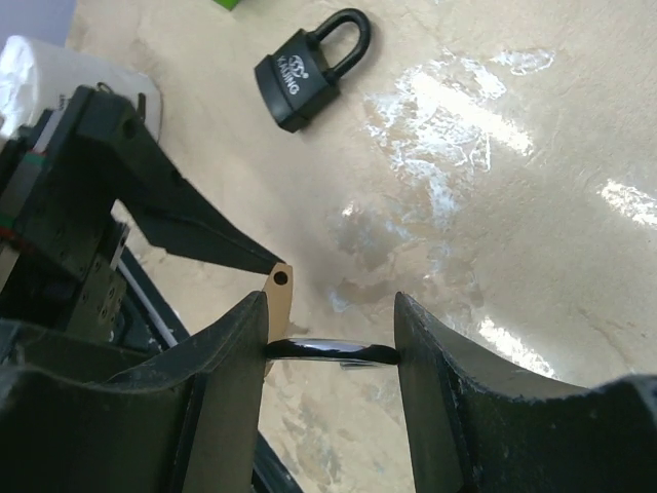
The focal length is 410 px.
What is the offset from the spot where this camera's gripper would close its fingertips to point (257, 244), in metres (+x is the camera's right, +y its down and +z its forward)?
(-0.039, -0.022, 0.059)

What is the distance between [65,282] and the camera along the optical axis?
16.0 cm

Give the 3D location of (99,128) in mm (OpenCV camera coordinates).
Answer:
(-83, -43, 140)

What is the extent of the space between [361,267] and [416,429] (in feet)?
0.584

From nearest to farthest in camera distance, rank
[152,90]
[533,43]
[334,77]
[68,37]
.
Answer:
[533,43] < [334,77] < [152,90] < [68,37]

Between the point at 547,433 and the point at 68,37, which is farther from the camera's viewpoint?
the point at 68,37

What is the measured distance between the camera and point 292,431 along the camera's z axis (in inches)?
12.47

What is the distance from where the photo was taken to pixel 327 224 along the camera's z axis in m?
0.295

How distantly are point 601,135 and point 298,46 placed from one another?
19.5cm

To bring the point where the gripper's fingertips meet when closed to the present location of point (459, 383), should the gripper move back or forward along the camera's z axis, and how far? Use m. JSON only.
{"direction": "back", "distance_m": 0.080}

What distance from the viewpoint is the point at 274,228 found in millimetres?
324

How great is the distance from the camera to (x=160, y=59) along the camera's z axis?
1.354 feet

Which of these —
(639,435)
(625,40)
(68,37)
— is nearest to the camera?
(639,435)

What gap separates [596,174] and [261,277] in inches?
9.53

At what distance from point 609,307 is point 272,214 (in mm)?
233

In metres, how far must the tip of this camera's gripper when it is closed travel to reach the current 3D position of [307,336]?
0.166

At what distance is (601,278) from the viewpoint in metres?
0.199

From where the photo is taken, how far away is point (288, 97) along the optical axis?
282mm

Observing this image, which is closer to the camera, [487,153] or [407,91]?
[487,153]

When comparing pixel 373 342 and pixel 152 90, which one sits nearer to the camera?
pixel 373 342

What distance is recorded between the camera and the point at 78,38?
1.693 ft

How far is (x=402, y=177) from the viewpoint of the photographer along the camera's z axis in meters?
0.260

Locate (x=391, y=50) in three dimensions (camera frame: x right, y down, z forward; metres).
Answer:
(0.036, -0.132, 0.263)

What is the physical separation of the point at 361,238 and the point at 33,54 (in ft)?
1.010

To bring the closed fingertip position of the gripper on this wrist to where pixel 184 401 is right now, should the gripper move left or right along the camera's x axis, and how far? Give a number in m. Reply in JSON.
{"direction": "left", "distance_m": 0.022}

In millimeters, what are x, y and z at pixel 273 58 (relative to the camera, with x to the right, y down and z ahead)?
(-46, -141, 290)

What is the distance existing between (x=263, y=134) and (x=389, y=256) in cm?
15.2
